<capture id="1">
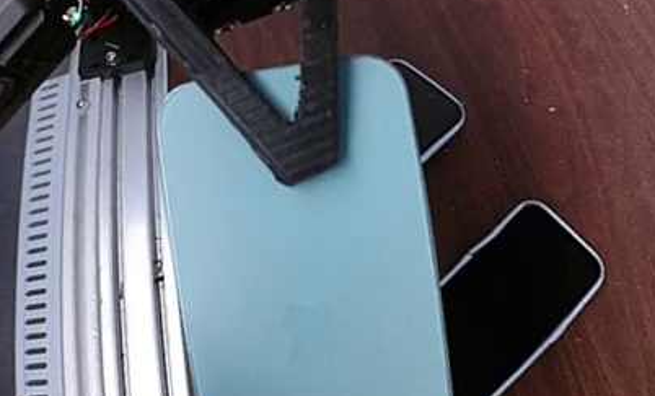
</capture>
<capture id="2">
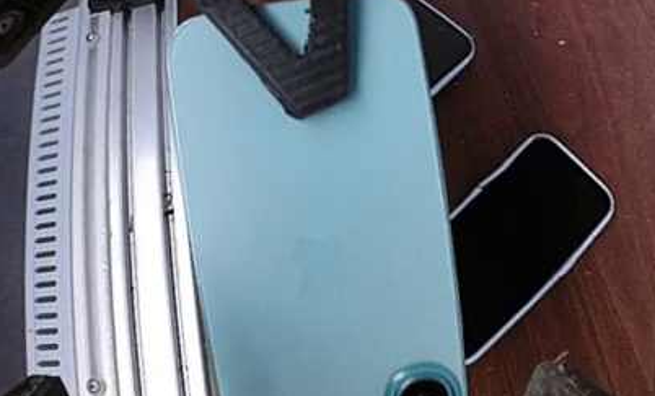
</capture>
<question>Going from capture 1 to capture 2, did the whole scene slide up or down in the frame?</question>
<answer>up</answer>
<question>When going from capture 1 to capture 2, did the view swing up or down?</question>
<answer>down</answer>
